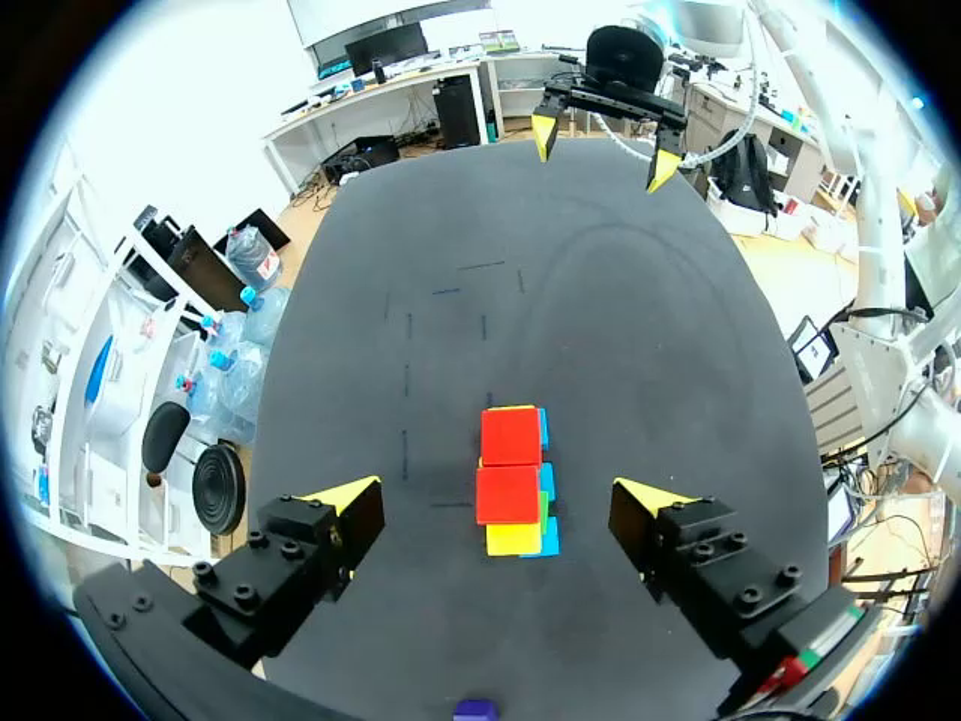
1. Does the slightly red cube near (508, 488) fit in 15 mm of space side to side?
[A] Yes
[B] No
[B] No
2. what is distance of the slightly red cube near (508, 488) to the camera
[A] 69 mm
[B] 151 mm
[B] 151 mm
